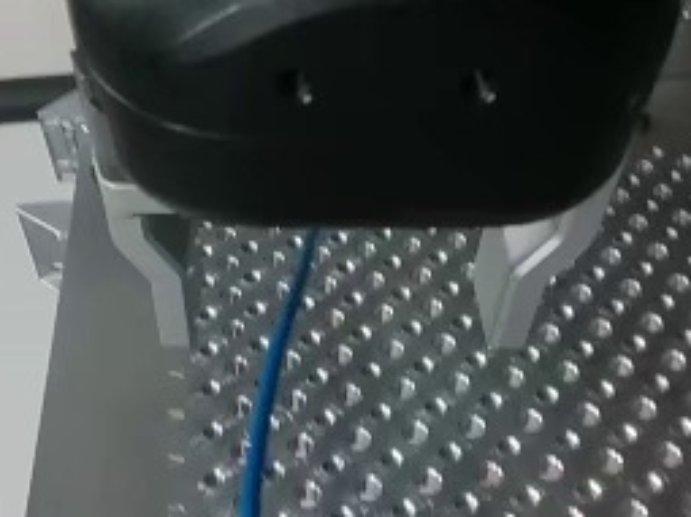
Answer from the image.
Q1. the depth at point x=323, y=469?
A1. around 275 mm

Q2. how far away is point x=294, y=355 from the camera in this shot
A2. around 315 mm

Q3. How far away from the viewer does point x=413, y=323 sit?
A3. around 327 mm

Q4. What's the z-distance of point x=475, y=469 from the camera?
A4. around 275 mm

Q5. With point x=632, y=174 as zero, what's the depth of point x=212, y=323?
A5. around -77 mm

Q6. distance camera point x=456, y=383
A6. around 307 mm

